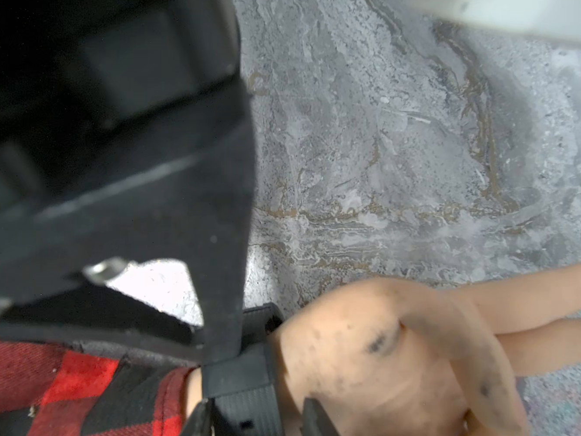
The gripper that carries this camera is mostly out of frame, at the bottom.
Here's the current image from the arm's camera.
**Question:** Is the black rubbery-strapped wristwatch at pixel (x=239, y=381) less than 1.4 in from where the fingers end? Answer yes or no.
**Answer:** yes

